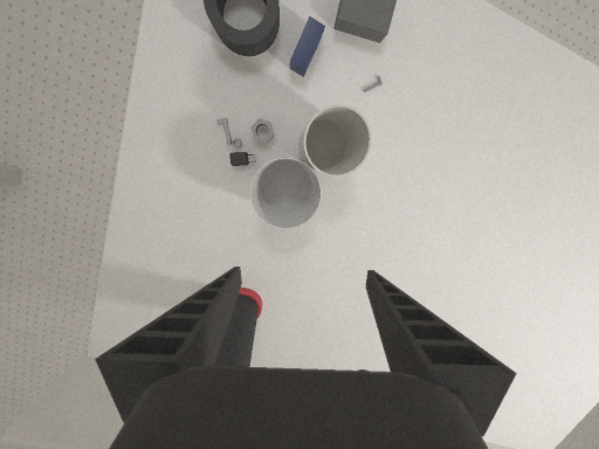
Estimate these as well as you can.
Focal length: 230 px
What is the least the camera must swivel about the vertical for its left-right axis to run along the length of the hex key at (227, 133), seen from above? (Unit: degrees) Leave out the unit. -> 81
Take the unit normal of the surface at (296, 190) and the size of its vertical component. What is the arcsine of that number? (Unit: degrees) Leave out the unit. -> 90
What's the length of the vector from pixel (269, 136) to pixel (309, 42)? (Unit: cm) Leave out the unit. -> 16
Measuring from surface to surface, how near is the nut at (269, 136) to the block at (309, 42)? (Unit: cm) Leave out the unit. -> 10
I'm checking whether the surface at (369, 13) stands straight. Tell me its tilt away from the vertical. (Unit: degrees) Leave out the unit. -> 90
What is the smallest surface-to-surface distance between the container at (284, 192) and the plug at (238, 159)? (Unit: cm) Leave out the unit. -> 2
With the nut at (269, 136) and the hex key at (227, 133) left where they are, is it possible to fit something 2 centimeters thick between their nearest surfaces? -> yes
